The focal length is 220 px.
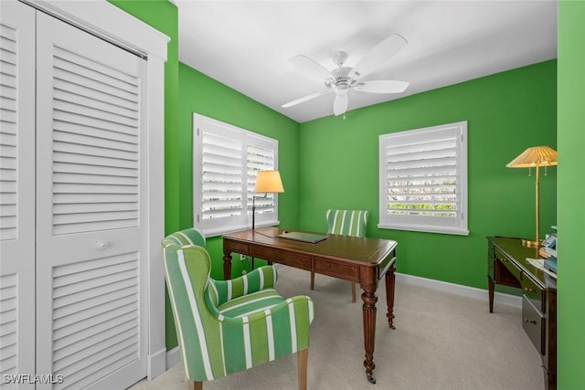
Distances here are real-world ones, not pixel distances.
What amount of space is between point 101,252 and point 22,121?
75 cm

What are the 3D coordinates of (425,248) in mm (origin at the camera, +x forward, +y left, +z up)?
(2971, -1806, -733)

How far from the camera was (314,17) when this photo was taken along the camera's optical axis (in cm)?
172

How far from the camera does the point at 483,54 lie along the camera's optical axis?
2170 millimetres

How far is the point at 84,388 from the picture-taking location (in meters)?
1.24

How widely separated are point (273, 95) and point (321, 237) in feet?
6.97

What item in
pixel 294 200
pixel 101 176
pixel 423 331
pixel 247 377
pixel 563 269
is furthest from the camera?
pixel 294 200

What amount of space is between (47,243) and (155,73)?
1.19 meters

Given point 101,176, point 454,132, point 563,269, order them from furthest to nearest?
point 454,132 → point 101,176 → point 563,269

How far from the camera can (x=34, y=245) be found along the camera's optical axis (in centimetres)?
107

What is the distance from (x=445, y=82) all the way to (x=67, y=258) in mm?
3890

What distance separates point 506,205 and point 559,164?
192 centimetres

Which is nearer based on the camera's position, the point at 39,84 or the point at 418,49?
the point at 39,84

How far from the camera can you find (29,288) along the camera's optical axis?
3.46 ft

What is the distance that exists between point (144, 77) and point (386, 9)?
180 centimetres

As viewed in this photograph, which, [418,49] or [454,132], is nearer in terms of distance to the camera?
[418,49]

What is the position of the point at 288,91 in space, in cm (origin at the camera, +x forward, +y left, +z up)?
(298, 6, 141)

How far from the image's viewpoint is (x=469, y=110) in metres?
2.68

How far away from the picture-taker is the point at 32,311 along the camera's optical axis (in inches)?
41.8

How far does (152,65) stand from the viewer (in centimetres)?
148

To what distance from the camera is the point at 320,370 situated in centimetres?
157

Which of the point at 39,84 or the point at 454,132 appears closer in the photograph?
the point at 39,84

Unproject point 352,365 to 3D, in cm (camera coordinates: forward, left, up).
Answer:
(161, -44, -126)
